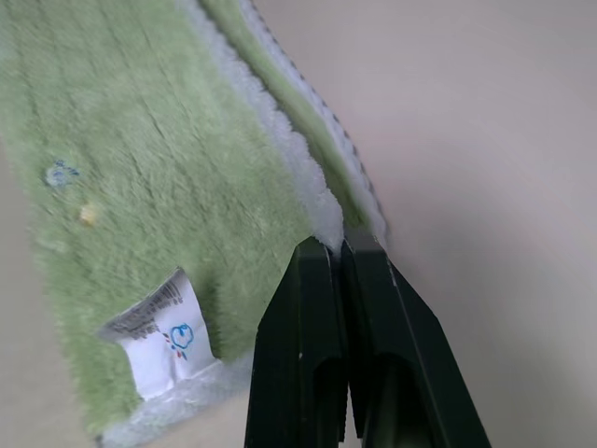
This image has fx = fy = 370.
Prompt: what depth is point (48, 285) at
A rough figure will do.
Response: 0.12 m

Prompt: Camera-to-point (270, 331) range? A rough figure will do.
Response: 0.06 m

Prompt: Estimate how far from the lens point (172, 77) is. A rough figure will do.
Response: 0.15 m

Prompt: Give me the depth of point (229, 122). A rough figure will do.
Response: 0.13 m

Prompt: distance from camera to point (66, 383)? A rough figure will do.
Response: 0.11 m

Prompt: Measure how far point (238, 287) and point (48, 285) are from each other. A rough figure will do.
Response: 0.06 m

